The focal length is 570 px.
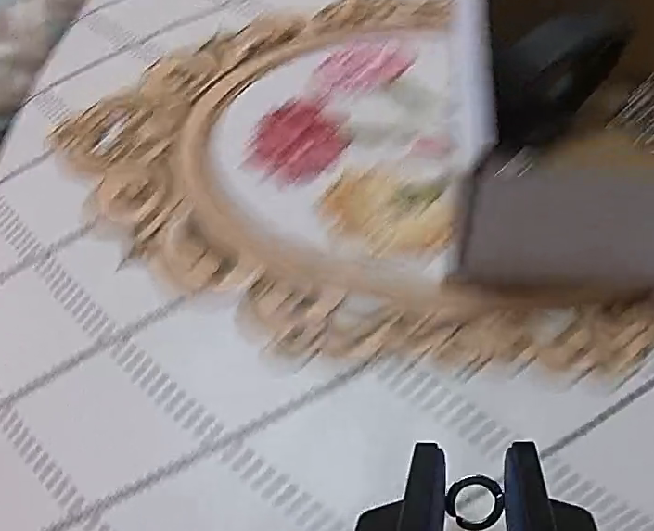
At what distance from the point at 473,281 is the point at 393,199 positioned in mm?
47

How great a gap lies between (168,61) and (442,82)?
0.467 feet

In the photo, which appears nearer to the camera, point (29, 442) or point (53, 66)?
point (29, 442)

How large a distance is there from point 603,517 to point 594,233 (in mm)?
94

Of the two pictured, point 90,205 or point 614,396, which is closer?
point 614,396

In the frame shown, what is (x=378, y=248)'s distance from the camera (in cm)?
21.3

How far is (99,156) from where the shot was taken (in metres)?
0.25

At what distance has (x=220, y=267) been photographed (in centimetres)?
21.7

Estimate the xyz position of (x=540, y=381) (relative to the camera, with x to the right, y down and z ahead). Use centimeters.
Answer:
(7.2, 4.0, 18.2)

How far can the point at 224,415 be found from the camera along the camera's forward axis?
19.0cm

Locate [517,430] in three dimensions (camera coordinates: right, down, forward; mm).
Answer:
(62, 55, 175)

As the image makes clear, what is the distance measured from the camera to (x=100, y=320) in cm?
21.3

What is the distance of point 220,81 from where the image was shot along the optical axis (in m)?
0.27

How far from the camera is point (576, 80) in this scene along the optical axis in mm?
202

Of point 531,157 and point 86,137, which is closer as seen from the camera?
point 531,157

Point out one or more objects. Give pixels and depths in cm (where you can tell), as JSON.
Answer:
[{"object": "gold-framed floral tray", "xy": [299, 163], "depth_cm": 23.6}, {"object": "small black ring", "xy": [472, 503]}, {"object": "dark round case", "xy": [563, 61], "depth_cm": 18.9}]

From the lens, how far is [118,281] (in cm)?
22.0

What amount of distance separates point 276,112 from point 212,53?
62mm
